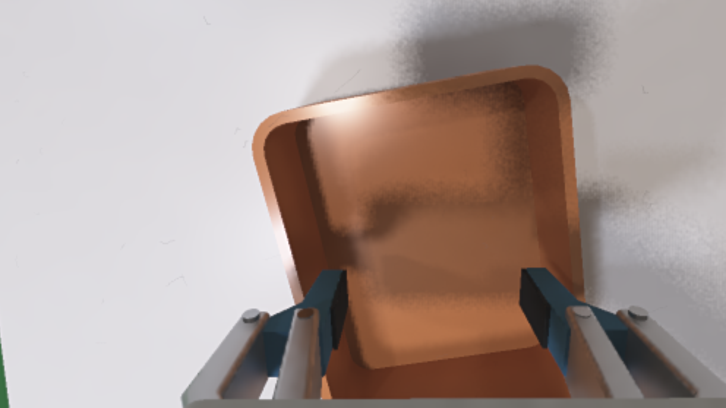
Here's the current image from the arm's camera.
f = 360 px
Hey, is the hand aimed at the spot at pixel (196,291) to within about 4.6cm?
No.
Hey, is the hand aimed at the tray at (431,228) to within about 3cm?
Yes.
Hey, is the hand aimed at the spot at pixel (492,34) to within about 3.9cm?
No.
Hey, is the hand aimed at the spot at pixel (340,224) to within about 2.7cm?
No.
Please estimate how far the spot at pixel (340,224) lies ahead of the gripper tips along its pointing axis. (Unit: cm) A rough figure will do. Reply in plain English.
Depth-wise, along the approach, the spot at pixel (340,224) lies in front of the fingers by 3cm.
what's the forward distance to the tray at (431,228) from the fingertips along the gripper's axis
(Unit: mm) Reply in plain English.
In the pointing direction, the distance still to close between the jaws and the tray at (431,228) is 28mm.
